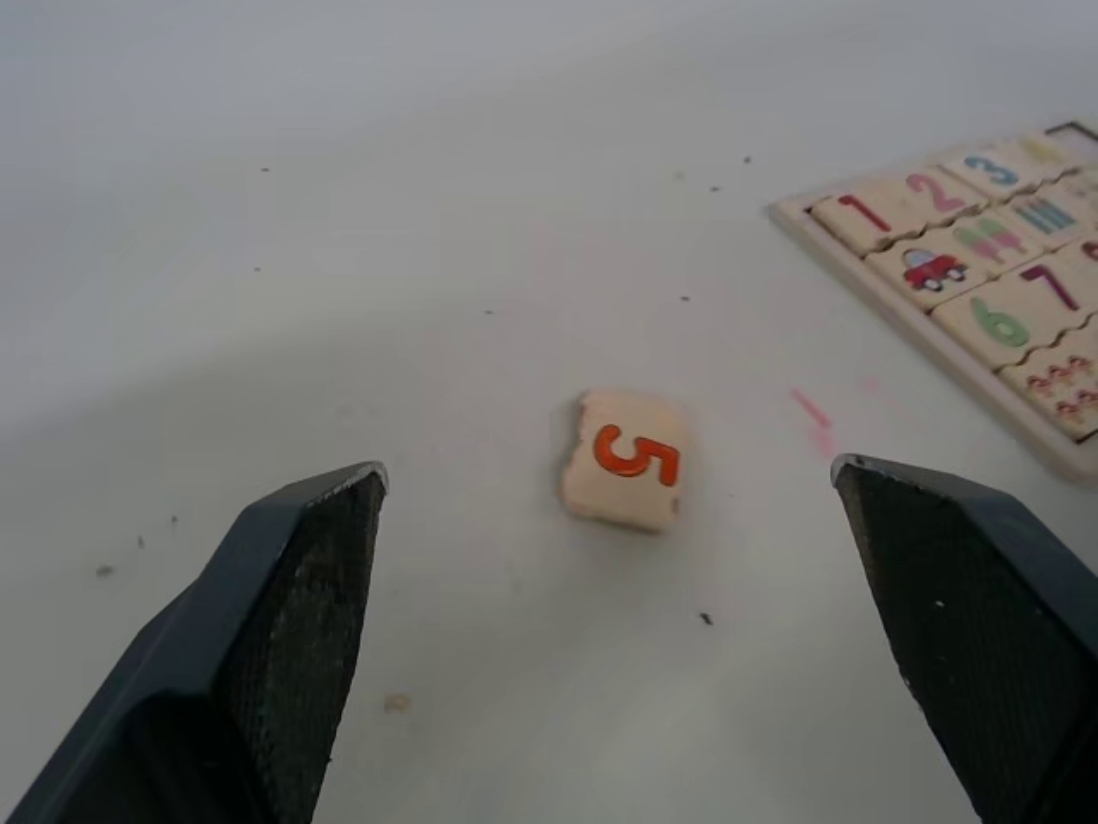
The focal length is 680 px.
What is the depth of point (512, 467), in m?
0.16
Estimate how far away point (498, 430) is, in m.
0.17
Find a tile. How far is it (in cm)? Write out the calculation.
Pixel: (623, 476)
Opposite edges: (577, 448), (681, 469)
Size in pixels = sqrt((681 - 577)^2 + (469 - 448)^2) = 106 px
True size: about 2.6 cm
Depth = focal length * true size / size in pixels = 680 * 2.6 / 106 = 16.7 cm
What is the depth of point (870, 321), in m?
0.21
